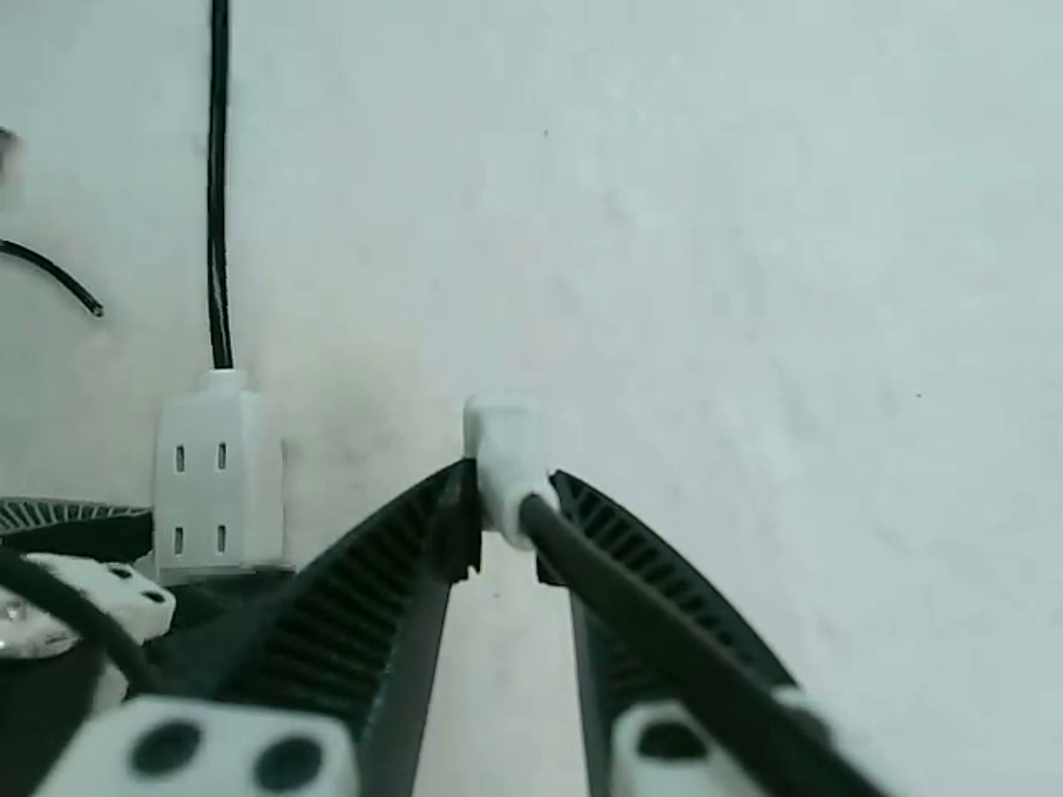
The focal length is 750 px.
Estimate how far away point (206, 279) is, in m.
0.235
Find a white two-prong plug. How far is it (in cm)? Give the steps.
Pixel: (504, 445)
Edges: (476, 479), (548, 464)
Size in the image = sqrt((548 - 476)^2 + (479 - 464)^2) = 74 px
Physical size: about 1.3 cm
Distance from the camera = focal length * physical size / size in the image = 750 * 1.3 / 74 = 13.2 cm
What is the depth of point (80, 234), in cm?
24.2
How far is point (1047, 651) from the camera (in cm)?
19.2
